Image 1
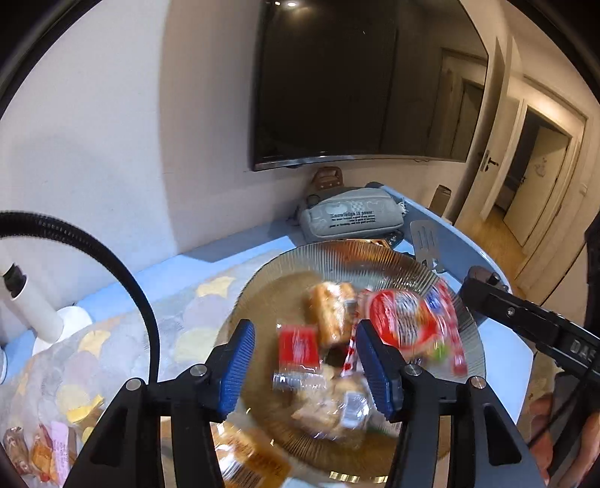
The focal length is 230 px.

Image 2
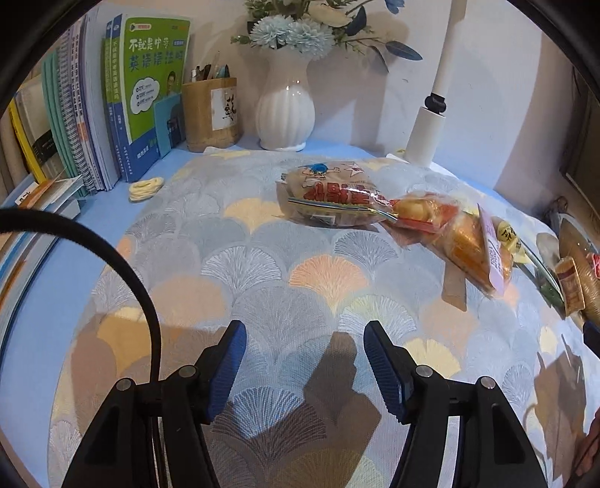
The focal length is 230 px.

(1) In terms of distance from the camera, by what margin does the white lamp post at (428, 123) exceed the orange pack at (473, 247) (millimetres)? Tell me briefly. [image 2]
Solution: Just about 116 millimetres.
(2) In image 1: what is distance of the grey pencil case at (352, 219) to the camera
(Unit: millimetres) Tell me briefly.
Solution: I'd say 389 millimetres.
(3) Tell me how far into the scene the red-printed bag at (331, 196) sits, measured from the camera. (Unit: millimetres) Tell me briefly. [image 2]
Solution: Roughly 179 millimetres from the viewpoint.
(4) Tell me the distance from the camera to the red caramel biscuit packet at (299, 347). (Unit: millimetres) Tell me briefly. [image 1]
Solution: 194 millimetres from the camera.
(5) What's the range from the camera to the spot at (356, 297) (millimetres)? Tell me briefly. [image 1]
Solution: It's 261 millimetres away.
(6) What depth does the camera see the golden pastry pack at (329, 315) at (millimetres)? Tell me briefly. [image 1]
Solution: Roughly 241 millimetres from the viewpoint.
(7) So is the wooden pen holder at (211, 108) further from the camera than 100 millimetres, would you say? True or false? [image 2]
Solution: True.
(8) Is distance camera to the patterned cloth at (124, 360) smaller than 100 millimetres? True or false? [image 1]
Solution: False.
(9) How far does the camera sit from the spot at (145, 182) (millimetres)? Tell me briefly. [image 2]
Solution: I'd estimate 243 millimetres.
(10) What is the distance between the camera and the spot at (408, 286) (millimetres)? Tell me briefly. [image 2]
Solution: I'd say 160 millimetres.
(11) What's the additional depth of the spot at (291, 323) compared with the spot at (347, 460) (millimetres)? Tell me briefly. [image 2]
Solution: About 57 millimetres further away.
